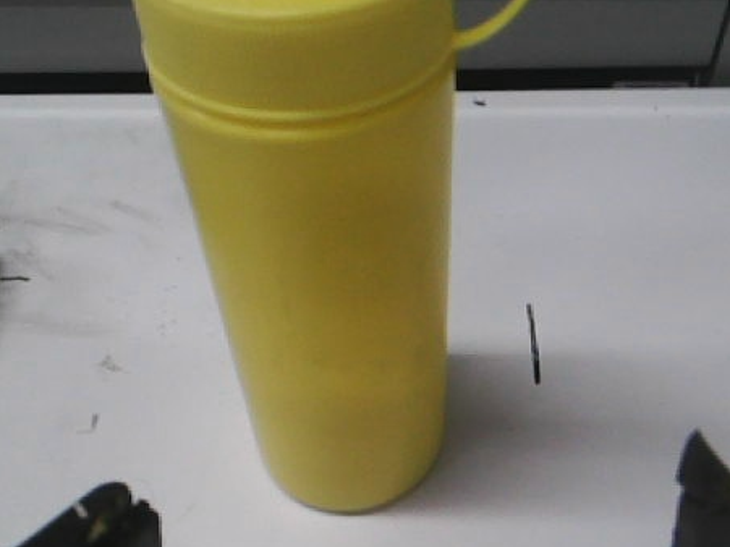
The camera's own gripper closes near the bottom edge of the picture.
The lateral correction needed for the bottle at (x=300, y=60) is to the left.
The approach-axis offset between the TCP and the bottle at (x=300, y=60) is 45mm.
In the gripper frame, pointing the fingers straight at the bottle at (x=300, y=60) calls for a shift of 19mm left and 64mm up.
